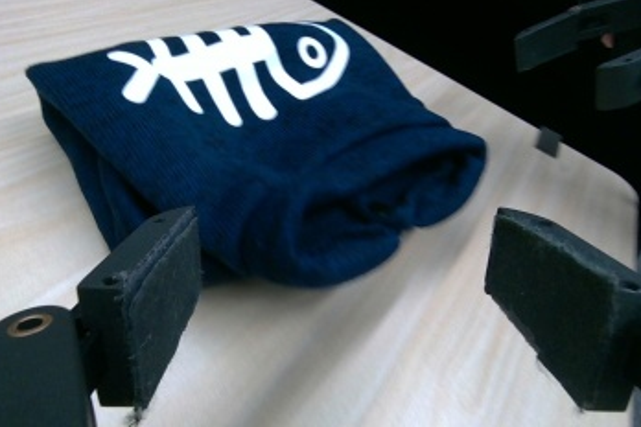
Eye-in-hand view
Let me know whether the garment located at (258, 124) exceeds 44 centimeters in width.
A: No
B: Yes
Answer: A
